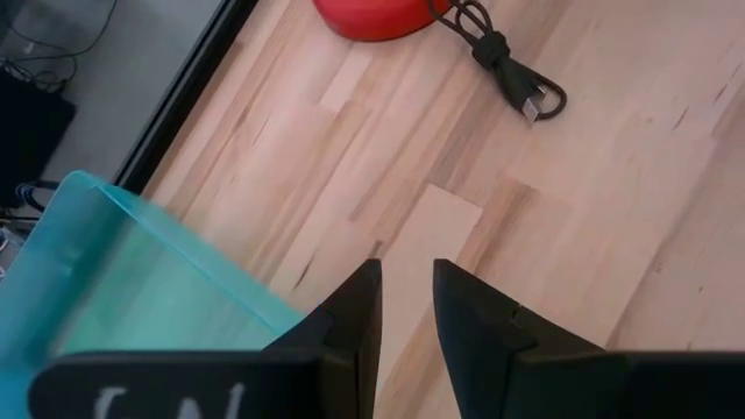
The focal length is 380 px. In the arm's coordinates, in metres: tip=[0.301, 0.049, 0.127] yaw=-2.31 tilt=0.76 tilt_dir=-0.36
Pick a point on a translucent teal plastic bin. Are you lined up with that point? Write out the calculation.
Translucent teal plastic bin: at (118, 284)
Where the gripper would land, going straight down: (466, 314)
Gap right in the picture ≈ -0.311 m
Gap up in the picture ≈ 0.033 m
Picture right, in the arm's axes = (cos(yaw), sin(yaw)) = (cos(-2.31), sin(-2.31)) = (-0.674, -0.739)
Picture up, in the arm's axes = (-sin(yaw), cos(yaw)) = (0.739, -0.674)
Move = gap right * picture right + gap up * picture up = -0.311 * (-0.674, -0.739) + 0.033 * (0.739, -0.674) = (0.234, 0.208) m
New position = tip + move = (0.301, 0.049) + (0.234, 0.208) = (0.535, 0.257) m
Distance to move = sqrt(0.234^2 + 0.208^2) = 0.313 m
Lined up (within 0.02 m)? 0.313 >= 0.02, so no
